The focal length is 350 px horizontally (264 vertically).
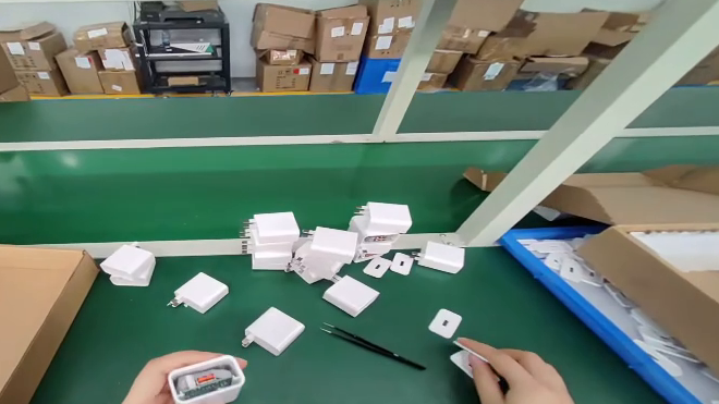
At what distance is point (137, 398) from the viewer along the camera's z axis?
7.38 inches

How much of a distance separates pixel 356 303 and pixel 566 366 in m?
0.263

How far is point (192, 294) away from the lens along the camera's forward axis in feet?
1.294

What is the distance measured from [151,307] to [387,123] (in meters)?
0.744

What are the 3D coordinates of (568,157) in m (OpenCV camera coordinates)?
(0.219, -0.062, 0.508)

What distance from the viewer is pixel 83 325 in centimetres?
33.0

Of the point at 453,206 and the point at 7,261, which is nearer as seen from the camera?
the point at 7,261

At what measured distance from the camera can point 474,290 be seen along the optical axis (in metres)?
0.568

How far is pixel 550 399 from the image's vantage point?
0.373 meters

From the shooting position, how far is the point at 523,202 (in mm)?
561

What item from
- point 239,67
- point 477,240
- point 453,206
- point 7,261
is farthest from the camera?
point 239,67

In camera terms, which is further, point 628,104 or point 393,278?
point 393,278

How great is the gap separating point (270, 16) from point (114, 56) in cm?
127.2

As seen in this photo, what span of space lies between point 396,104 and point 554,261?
510mm

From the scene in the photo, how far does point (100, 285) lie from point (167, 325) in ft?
0.426

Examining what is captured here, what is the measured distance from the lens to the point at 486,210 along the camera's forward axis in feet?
2.003

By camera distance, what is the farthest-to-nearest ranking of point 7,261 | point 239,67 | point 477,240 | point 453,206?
point 239,67, point 453,206, point 477,240, point 7,261

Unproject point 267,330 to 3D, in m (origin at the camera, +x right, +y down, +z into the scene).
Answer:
(-0.101, 0.198, 0.378)

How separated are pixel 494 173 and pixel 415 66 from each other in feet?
1.047

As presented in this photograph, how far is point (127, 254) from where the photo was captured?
38.7 centimetres

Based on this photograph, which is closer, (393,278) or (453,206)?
(393,278)

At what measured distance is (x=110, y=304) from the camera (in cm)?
36.6

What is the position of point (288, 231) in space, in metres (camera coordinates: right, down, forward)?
(-0.086, 0.049, 0.431)
